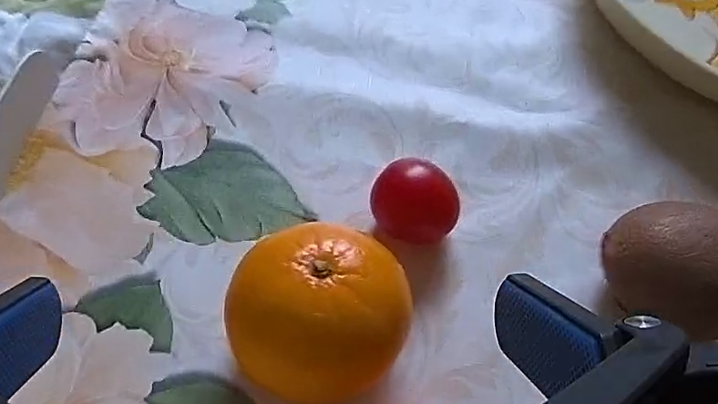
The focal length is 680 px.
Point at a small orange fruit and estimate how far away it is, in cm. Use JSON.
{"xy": [315, 312], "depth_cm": 18.2}
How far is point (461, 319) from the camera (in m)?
0.224
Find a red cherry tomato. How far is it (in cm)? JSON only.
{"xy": [412, 197], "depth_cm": 23.2}
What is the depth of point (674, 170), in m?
0.258
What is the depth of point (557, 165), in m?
0.263
